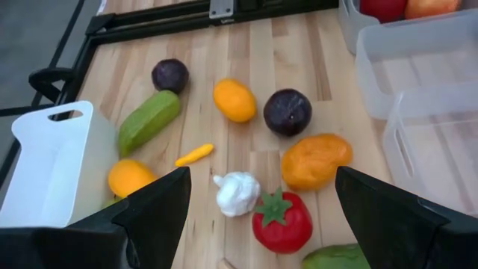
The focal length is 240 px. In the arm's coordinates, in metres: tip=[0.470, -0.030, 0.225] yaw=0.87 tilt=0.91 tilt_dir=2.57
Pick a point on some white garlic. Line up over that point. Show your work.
White garlic: pixel (237, 193)
Spot straight below the gripper: (279, 238)
Gap right in the image: about -0.046 m
Gap up in the image: about 0.054 m
Image right, in the arm's axes = (cos(yaw), sin(yaw)) = (cos(0.87), sin(0.87)) = (0.645, 0.764)
Image up, in the arm's axes = (-sin(yaw), cos(yaw)) = (-0.764, 0.645)
Move = gap right * image right + gap up * image up = -0.046 * (0.645, 0.764) + 0.054 * (-0.764, 0.645) = (-0.071, 0.000) m
Goal = tip + move = (0.470, -0.030) + (-0.071, 0.000) = (0.399, -0.030) m
Distance to move = sqrt((-0.071)^2 + 0.000^2) = 0.071 m
Lined up before the move (within 0.02 m)? 0.071 >= 0.02, so no
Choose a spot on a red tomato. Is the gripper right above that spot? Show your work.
Red tomato: pixel (282, 221)
Spot straight below the gripper: (279, 238)
Gap right in the image: about 0.005 m
Gap up in the image: about 0.016 m
Image right, in the arm's axes = (cos(yaw), sin(yaw)) = (cos(0.87), sin(0.87)) = (0.645, 0.764)
Image up, in the arm's axes = (-sin(yaw), cos(yaw)) = (-0.764, 0.645)
Move = gap right * image right + gap up * image up = 0.005 * (0.645, 0.764) + 0.016 * (-0.764, 0.645) = (-0.009, 0.014) m
Goal = tip + move = (0.470, -0.030) + (-0.009, 0.014) = (0.461, -0.016) m
Distance to move = sqrt((-0.009)^2 + 0.014^2) = 0.017 m
Lined up (within 0.02 m)? 0.017 < 0.02, so yes
